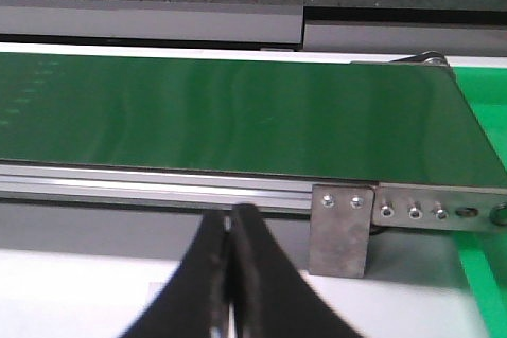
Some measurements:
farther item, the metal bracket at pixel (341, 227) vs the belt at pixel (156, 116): The belt
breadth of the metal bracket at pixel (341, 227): 3.3 cm
